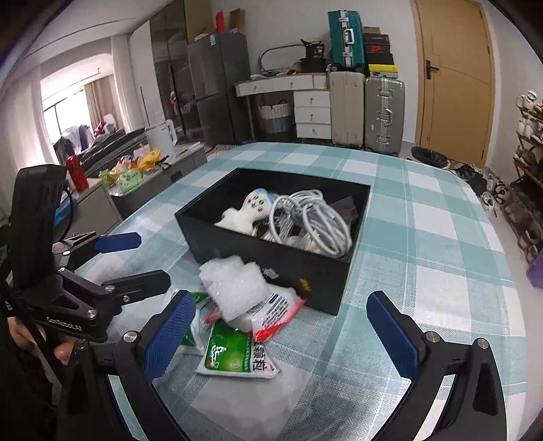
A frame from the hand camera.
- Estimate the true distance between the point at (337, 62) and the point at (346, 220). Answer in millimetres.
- about 1849 mm
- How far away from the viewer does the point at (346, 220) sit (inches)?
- about 8.6 in
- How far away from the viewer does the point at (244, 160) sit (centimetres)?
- about 50.7 cm
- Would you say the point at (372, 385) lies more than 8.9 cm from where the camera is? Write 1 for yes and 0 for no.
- 1
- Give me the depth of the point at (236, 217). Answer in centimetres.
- about 21.4 cm
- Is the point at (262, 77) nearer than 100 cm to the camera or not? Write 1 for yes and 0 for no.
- 0
